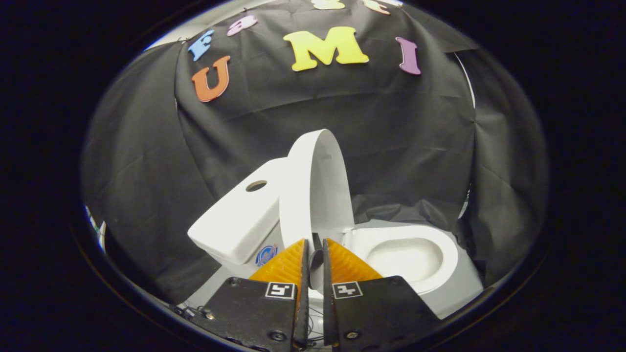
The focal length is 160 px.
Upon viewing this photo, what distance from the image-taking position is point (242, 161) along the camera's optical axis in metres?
0.93

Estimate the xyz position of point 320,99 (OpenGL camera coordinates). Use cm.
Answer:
(1.3, 45.9, -71.4)

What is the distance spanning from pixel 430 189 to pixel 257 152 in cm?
119.4

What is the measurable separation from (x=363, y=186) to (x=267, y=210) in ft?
2.92

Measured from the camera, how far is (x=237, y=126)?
32.11 inches

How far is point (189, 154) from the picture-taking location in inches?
31.08

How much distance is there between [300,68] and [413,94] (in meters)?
0.62

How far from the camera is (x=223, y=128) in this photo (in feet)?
2.67

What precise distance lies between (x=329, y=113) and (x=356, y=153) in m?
0.31

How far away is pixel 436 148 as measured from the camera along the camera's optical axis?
0.74 m

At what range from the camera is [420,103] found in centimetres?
63.6

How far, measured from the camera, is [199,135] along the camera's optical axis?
80.9 cm

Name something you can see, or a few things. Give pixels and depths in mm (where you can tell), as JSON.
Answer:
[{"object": "tank", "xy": [239, 220]}, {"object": "small blue sticker", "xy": [266, 255], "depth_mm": 180}, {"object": "bowl", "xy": [406, 257]}, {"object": "square black-and-white marker", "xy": [279, 290]}, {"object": "black cloth wall", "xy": [391, 146], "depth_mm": 831}, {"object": "pale floor", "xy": [464, 288]}]

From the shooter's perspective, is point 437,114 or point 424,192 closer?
point 437,114

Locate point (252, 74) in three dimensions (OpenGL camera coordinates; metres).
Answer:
(-0.359, 0.653, -0.620)

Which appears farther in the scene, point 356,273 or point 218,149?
point 218,149

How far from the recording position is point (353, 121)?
0.77m

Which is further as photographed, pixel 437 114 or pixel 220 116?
pixel 220 116
